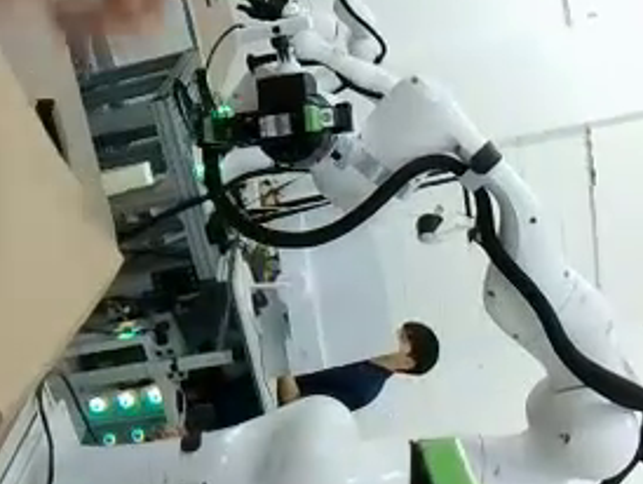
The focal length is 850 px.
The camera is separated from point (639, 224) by 15 ft.
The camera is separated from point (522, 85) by 14 ft.
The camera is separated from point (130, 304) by 9 ft.
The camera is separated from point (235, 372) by 9 ft.
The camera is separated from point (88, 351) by 9 ft.
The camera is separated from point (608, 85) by 14 ft.
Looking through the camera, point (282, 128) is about 3 ft away.
